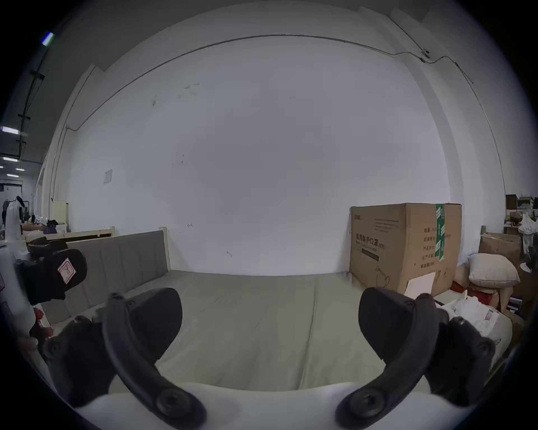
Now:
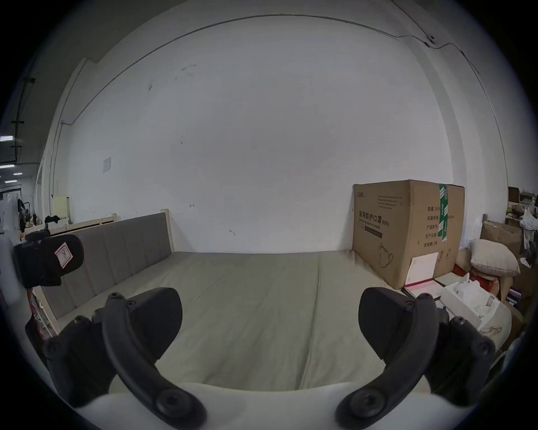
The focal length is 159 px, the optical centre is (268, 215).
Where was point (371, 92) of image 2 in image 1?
[368, 113]
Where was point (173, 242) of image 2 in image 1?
[170, 260]
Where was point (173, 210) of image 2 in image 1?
[170, 229]
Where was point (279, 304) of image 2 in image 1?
[275, 328]
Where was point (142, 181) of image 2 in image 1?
[141, 197]
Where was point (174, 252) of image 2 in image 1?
[171, 270]
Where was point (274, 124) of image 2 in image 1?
[273, 147]
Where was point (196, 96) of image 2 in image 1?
[198, 116]
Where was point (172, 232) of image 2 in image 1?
[169, 250]
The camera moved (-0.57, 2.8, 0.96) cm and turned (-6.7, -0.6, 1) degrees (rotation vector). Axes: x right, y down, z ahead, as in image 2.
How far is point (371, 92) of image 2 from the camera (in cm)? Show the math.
Same point in image 1: (368, 113)
Lens distortion: too large to triangulate
Depth ≈ 91.1 cm
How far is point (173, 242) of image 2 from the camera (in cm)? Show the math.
Same point in image 1: (170, 260)
Lens distortion: too large to triangulate
Depth ≈ 125.6 cm
